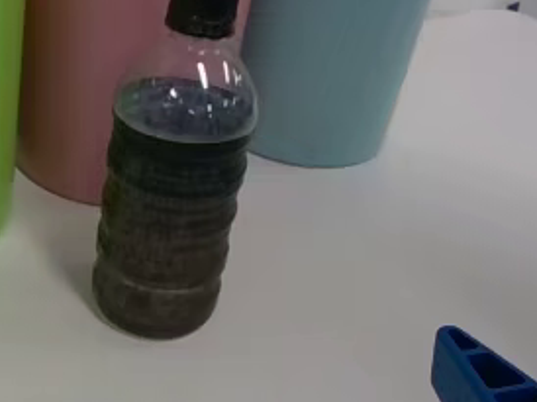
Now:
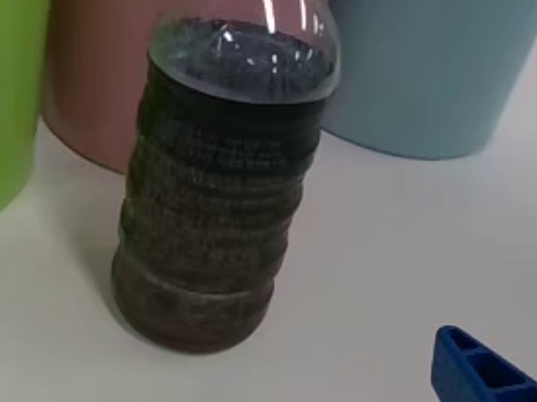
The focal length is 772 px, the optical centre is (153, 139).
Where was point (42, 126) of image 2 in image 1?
[18, 174]
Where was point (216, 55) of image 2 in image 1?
[167, 110]
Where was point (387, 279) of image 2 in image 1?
[309, 267]
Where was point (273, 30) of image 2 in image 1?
[206, 86]
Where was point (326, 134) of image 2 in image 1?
[251, 155]
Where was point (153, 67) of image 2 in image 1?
[119, 121]
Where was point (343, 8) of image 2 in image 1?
[255, 50]
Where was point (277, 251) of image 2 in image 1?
[221, 253]
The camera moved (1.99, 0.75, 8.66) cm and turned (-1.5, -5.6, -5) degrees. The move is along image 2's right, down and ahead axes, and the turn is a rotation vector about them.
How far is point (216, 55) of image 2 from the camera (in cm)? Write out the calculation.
Match in image 1: (167, 110)
Lens distortion: small
Corrected for the turn = (167, 110) rotated by (1.5, 5.6, 5) degrees = (246, 94)
Disparity in y = 94 - 55 = 39 px
Pixels from centre = 94 - 139 = -45 px
Depth = (focal length * move down - pixels from centre * move ahead) / disparity = (772 * 0.75 - (-45) * 8.66) / 39 = (579 - (-389.7)) / 39 = 968.7 / 39 = 24.8 cm
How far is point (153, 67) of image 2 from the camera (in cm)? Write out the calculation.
Match in image 1: (119, 121)
Lens distortion: small
Corrected for the turn = (119, 121) rotated by (1.5, 5.6, 5) degrees = (197, 101)
Disparity in x = 197 - 153 = 44 px
Pixels from centre = 197 - 153 = 44 px
Depth = (focal length * move right - pixels from centre * move ahead) / disparity = (772 * 1.99 - 44 * 8.66) / 44 = (1536.28 - 381.04) / 44 = 1155.24 / 44 = 26.3 cm
